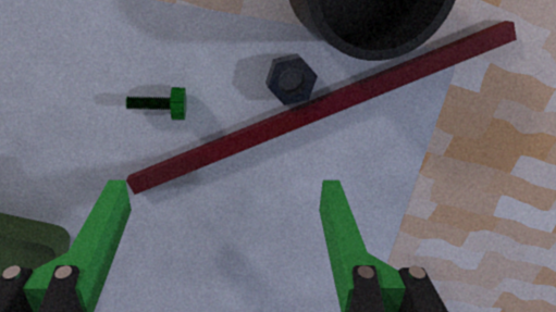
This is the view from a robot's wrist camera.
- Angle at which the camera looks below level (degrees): 65
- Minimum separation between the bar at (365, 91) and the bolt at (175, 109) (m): 0.017
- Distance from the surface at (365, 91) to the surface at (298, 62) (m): 0.035
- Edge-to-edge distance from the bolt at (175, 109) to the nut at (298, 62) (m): 0.036
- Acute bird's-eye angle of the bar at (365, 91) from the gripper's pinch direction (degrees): 22
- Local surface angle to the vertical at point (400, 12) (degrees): 1
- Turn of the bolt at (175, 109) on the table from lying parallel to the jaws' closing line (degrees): 2
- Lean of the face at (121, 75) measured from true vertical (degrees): 90
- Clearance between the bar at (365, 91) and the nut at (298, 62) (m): 0.004
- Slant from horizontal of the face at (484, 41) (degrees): 1
